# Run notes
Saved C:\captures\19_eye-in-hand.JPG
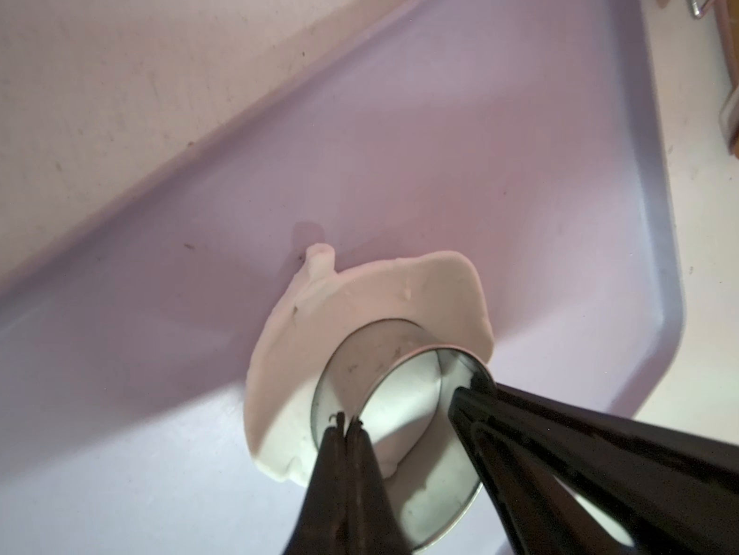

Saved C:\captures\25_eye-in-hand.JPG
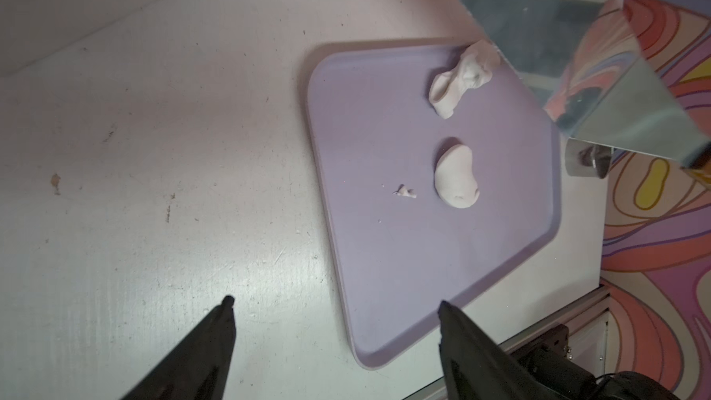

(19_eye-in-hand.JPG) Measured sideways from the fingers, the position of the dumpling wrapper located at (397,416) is 2 centimeters right.
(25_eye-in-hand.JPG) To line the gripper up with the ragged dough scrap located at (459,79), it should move 13 centimeters right and 5 centimeters up.
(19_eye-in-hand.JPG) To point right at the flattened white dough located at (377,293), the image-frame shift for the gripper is up.
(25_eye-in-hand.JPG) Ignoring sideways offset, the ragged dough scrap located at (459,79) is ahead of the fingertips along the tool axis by 21 centimeters.
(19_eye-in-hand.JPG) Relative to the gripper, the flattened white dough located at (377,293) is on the right.
